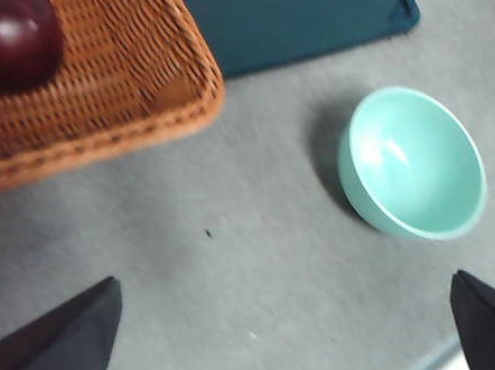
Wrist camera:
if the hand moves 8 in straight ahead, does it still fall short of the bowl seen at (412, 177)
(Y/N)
Y.
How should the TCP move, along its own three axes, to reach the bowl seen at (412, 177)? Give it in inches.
4.1 in to the right, 3.5 in down and 11.7 in forward.
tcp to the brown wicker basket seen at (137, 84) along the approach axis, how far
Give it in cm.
Approx. 25.0 cm.
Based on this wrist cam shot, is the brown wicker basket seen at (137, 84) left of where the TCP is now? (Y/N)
Y.
